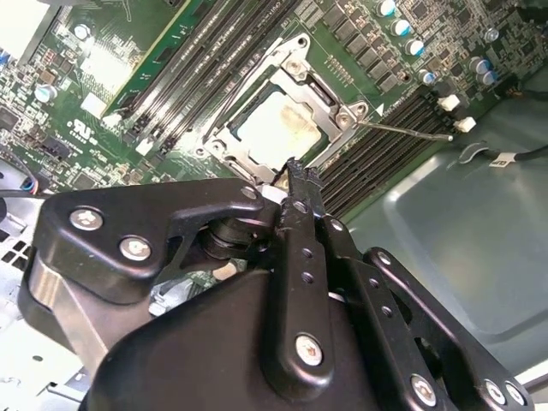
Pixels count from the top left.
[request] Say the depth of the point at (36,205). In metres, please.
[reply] Around 0.259 m.
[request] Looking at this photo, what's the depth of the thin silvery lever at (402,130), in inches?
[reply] Maybe 8.7 in.
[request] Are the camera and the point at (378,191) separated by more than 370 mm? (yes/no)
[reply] No.
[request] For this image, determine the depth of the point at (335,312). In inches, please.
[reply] The camera is 3.4 in from the point at (335,312).
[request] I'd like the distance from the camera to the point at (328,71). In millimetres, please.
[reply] Approximately 205 mm.
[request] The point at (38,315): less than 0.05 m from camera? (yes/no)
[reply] No.
